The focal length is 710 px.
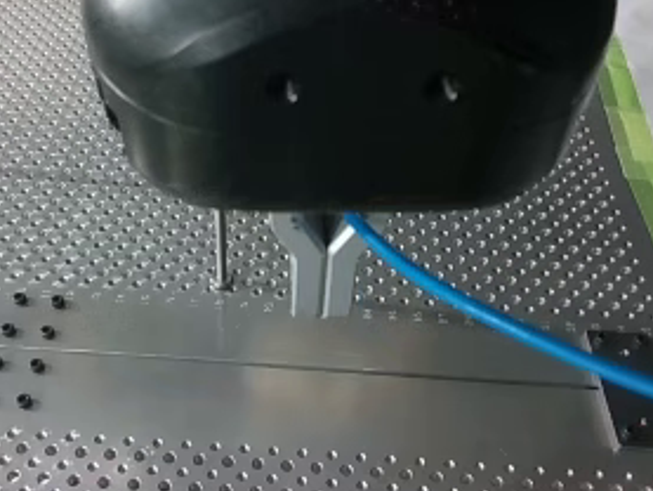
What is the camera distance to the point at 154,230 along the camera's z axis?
2.040 feet

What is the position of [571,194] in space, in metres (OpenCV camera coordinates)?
(0.229, -0.047, 0.699)

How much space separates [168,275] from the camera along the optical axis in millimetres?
590

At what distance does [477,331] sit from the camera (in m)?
0.577

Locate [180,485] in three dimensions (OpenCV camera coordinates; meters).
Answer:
(-0.097, 0.159, 0.467)

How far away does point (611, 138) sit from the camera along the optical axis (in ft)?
2.508

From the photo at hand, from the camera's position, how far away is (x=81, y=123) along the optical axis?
71.2 centimetres

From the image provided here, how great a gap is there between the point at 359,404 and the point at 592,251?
269mm

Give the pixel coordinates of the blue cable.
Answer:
[512, 324]

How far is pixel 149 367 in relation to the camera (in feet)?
1.729

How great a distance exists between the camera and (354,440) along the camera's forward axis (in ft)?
1.647

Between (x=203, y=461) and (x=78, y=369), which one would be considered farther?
(x=78, y=369)

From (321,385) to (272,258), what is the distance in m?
0.131

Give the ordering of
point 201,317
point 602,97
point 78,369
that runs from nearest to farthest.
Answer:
point 78,369
point 201,317
point 602,97

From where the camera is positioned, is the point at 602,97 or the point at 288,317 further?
the point at 602,97

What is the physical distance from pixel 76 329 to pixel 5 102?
313 millimetres

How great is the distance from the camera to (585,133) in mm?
767

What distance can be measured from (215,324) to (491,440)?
221mm
